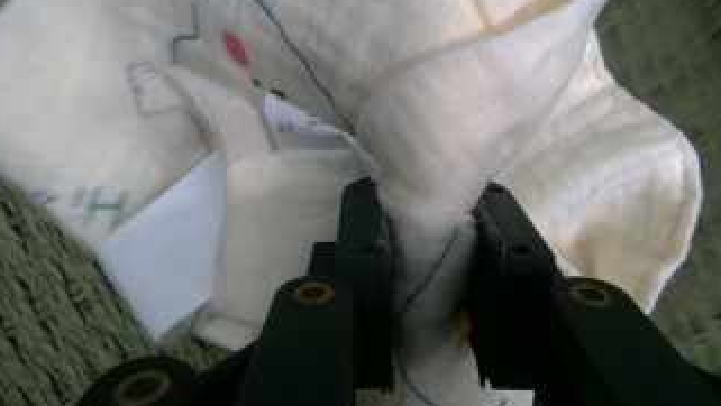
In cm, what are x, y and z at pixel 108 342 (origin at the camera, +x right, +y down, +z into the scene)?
(-7.5, 4.1, 14.8)

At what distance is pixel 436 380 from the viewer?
9.0 centimetres

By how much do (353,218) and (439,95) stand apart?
2.6 centimetres

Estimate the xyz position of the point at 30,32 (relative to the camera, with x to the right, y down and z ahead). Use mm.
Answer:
(-72, -37, 107)

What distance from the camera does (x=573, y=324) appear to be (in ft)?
0.21

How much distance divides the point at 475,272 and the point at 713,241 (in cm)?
12.0

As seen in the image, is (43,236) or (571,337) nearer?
(571,337)

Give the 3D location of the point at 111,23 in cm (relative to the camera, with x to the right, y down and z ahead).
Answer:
(-5.9, -4.3, 11.5)

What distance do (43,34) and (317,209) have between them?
0.07m

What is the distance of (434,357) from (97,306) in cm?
10.8

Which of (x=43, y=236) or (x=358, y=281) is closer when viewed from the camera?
(x=358, y=281)

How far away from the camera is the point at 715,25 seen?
154 mm

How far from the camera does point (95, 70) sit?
114 mm

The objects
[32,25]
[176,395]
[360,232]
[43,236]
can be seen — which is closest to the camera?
[176,395]

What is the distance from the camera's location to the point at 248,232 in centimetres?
9.6

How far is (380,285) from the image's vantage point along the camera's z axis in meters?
0.07

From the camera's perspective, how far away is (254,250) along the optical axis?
96 mm

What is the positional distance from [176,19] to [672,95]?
0.501 ft

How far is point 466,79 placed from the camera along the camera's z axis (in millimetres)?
83

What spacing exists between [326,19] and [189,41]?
34 mm

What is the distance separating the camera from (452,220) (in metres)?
0.09

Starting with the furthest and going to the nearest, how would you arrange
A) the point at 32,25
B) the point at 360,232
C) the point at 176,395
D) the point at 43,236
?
the point at 43,236
the point at 32,25
the point at 360,232
the point at 176,395

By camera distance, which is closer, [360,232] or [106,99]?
[360,232]
